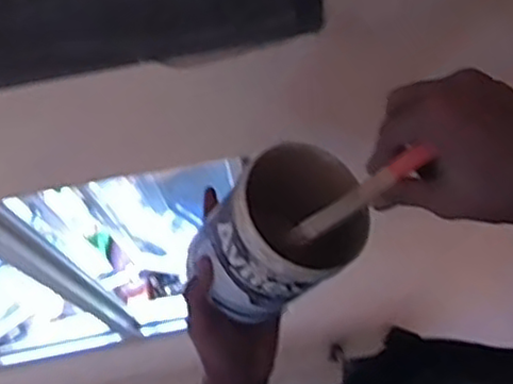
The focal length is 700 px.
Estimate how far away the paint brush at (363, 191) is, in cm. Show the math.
Opposite edges: (292, 244), (430, 148)
True span across the view ≈ 11.6 cm
Span in the image = √((430 - 292)² + (244 - 148)²) = 168 px
Distance = focal length × true span / span in the image = 700 × 11.6 / 168 = 48.3 cm
